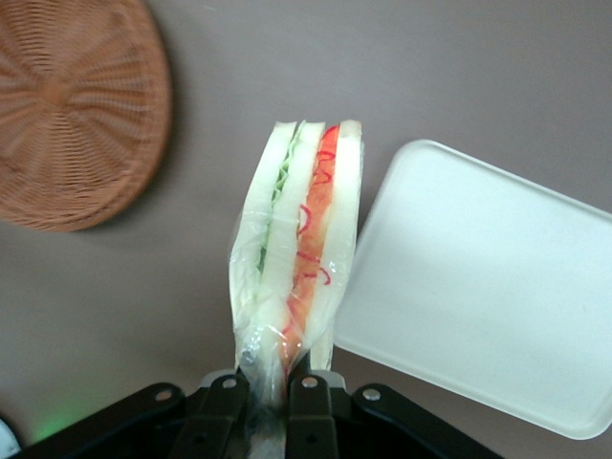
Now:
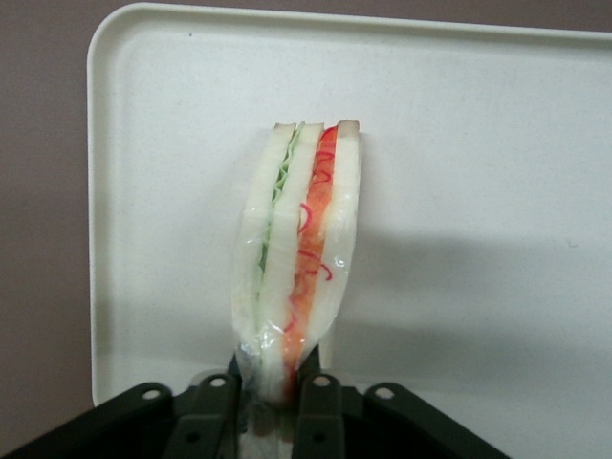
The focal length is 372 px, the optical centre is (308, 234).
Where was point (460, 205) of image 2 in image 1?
[543, 276]
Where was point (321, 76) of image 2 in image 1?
[503, 198]
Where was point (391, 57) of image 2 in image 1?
[539, 200]
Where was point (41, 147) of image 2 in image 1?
hidden
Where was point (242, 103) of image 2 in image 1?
[459, 198]
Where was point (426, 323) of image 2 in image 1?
[505, 326]
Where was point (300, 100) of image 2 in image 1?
[488, 205]
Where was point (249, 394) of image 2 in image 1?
on the gripper
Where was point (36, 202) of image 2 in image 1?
hidden
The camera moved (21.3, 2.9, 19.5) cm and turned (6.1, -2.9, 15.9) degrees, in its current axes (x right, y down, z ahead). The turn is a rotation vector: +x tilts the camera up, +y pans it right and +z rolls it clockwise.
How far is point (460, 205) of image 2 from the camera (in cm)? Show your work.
In image 1: (543, 276)
Lens distortion: small
Corrected for the turn = (543, 276) rotated by (-6.1, 2.9, -15.9) degrees = (580, 246)
Parallax in x = 580 - 460 = 120 px
Pixels from centre = 580 - 308 = 272 px
Depth = (focal length × move right - pixels from centre × move ahead) / parallax = (372 × 21.3 - 272 × 19.5) / 120 = (7923.6 - 5304) / 120 = 2619.6 / 120 = 21.8 cm
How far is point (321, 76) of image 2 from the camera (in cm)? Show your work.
In image 1: (503, 198)
Lens distortion: small
Corrected for the turn = (503, 198) rotated by (-6.1, 2.9, -15.9) degrees = (513, 181)
Parallax in x = 513 - 321 = 192 px
Pixels from centre = 513 - 308 = 205 px
Depth = (focal length × move right - pixels from centre × move ahead) / parallax = (372 × 21.3 - 205 × 19.5) / 192 = (7923.6 - 3997.5) / 192 = 3926.1 / 192 = 20.4 cm
